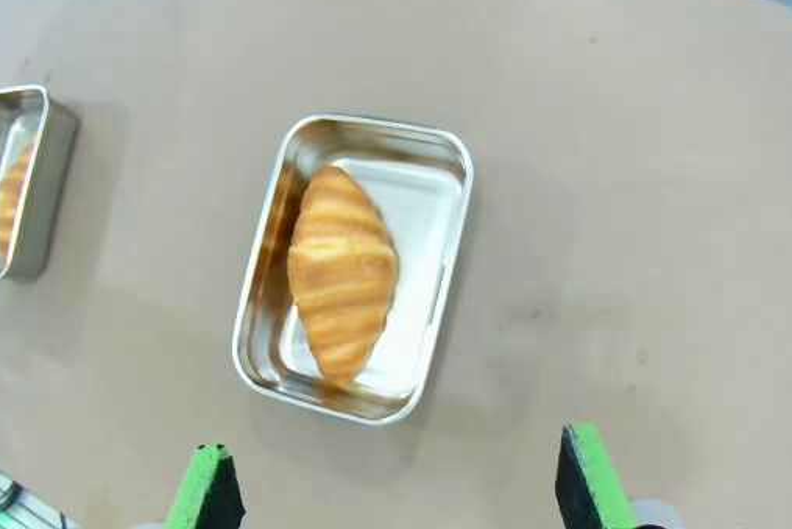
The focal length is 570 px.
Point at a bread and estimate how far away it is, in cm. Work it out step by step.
Location: (343, 259)
Endpoints: (318, 365), (362, 190)
Span in pixels = √((362 - 318)² + (365 - 190)²) = 180 px
Real span ≈ 12.0 cm
Depth = focal length × real span / span in pixels = 570 × 12.0 / 180 = 38.0 cm
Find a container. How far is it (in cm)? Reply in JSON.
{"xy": [14, 117], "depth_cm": 48.0}
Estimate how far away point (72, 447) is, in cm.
45.2
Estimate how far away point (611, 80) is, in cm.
36.1
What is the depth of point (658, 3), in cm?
35.3
